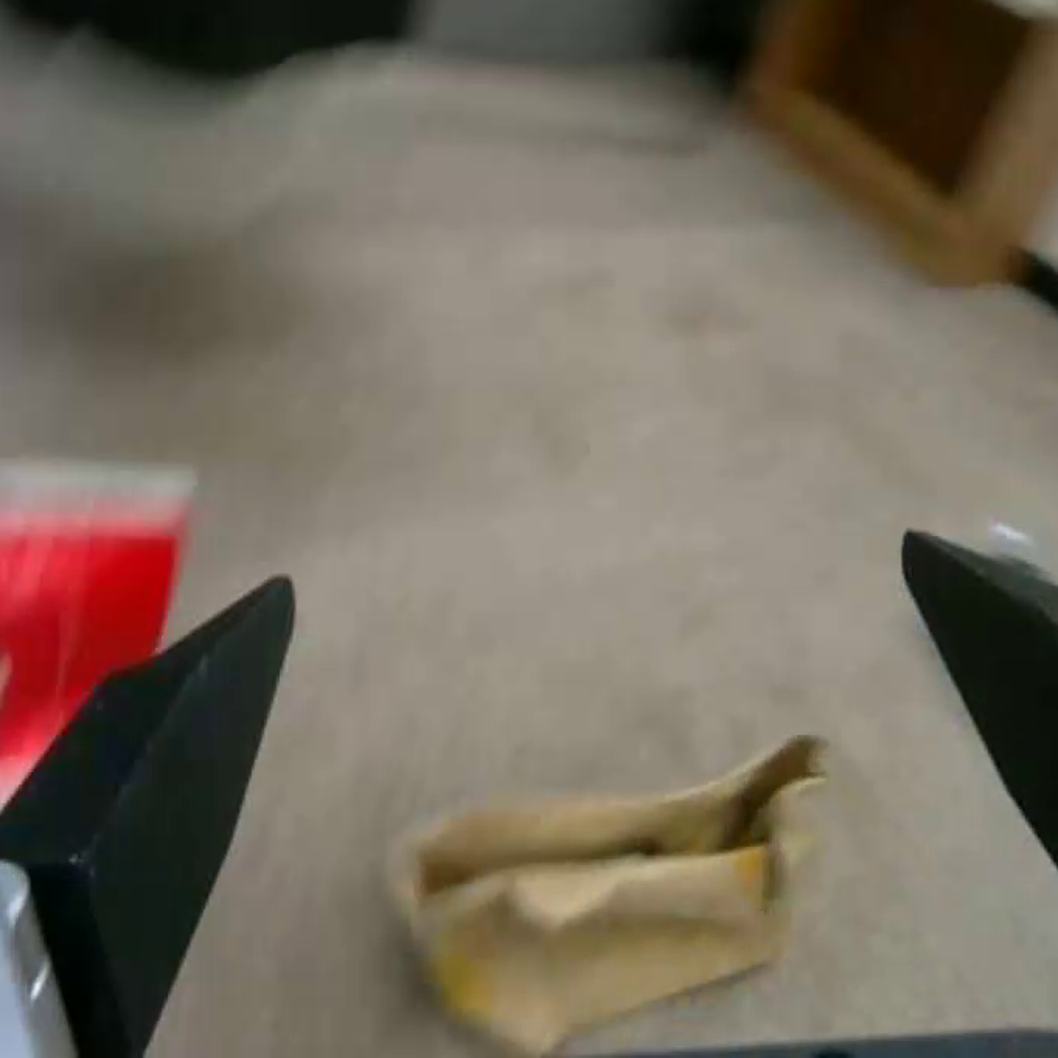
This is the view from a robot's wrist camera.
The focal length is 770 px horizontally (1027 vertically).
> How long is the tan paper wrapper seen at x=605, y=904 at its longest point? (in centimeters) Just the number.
16.0
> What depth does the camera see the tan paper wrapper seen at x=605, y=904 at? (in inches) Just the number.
11.4
